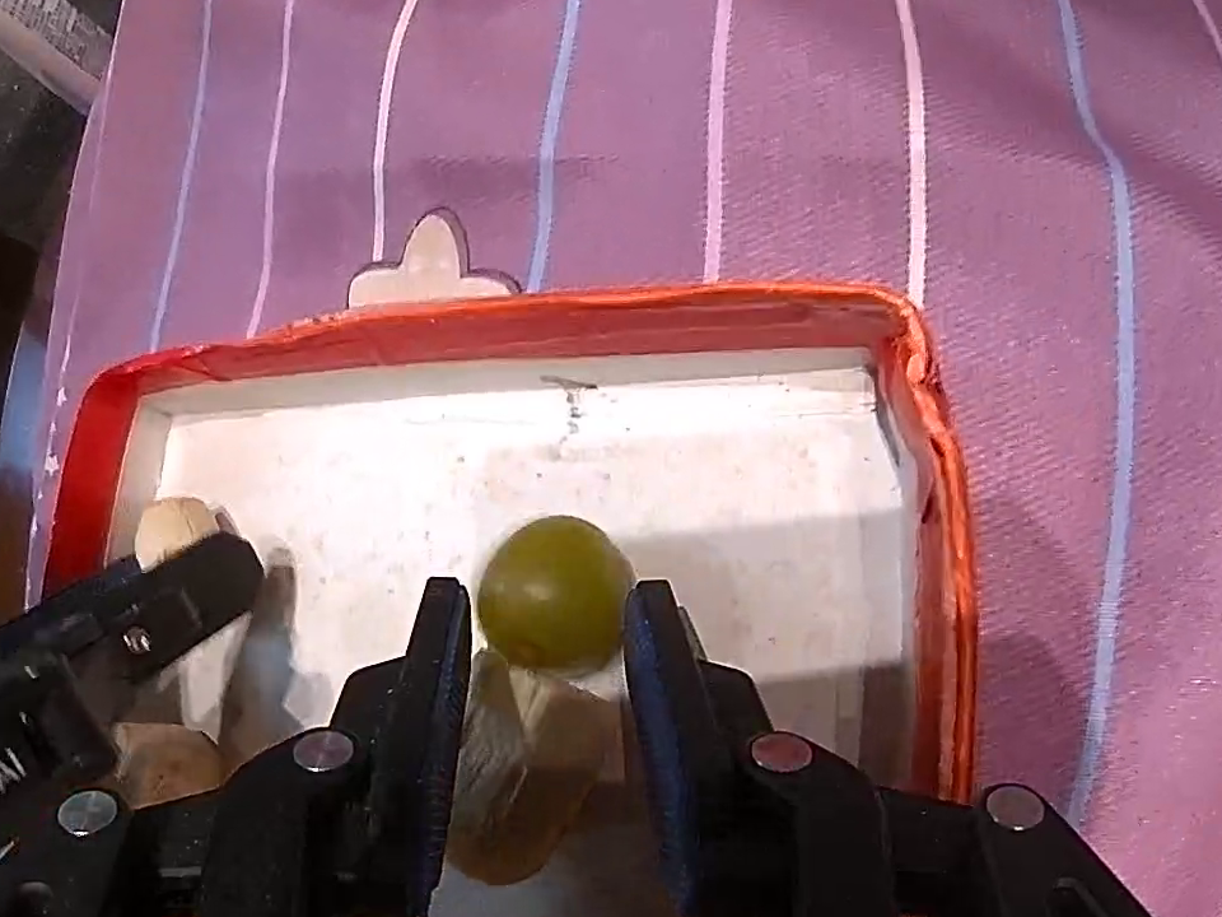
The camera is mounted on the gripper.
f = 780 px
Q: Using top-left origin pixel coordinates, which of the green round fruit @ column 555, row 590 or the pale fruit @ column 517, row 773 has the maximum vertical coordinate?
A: The pale fruit
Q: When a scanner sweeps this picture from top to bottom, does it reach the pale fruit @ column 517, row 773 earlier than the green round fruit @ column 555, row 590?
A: No
